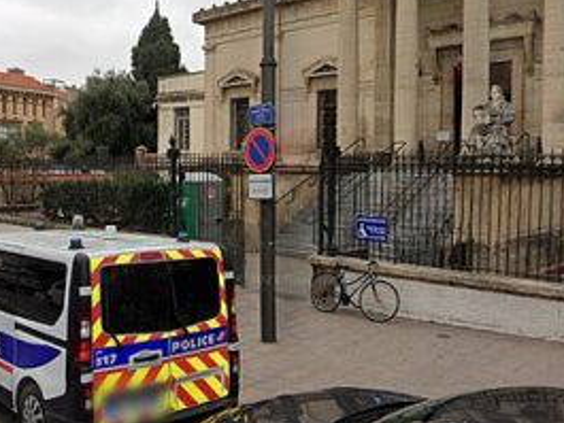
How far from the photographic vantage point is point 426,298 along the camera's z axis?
10.1 m

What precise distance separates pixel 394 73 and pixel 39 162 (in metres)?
11.5

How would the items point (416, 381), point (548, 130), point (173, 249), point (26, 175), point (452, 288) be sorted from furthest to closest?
1. point (26, 175)
2. point (548, 130)
3. point (452, 288)
4. point (416, 381)
5. point (173, 249)

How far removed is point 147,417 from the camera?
5.40 m

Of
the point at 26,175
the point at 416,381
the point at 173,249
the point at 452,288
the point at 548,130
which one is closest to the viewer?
the point at 173,249

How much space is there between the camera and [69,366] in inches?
205

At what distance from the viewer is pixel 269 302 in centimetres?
913

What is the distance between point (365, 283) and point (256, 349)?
7.88 feet

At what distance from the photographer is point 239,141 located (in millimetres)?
27849

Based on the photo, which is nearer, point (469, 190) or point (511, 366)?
point (511, 366)

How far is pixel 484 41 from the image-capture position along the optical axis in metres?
16.1

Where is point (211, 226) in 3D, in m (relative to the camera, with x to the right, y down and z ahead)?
(-1.40, 0.29, 14.45)

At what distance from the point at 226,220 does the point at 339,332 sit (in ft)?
16.6

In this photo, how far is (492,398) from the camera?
3269 millimetres

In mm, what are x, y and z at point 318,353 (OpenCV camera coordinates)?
(533, 1845, 8652)

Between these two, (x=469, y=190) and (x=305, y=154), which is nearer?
(x=469, y=190)

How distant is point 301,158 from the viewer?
79.1 ft

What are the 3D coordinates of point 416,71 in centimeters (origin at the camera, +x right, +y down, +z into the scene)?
(380, -391, 1774)

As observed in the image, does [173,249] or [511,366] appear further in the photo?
[511,366]

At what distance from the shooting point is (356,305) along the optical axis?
10785 millimetres

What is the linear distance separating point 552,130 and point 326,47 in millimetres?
11227

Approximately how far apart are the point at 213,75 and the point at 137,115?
1762 cm

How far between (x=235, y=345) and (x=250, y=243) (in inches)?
426
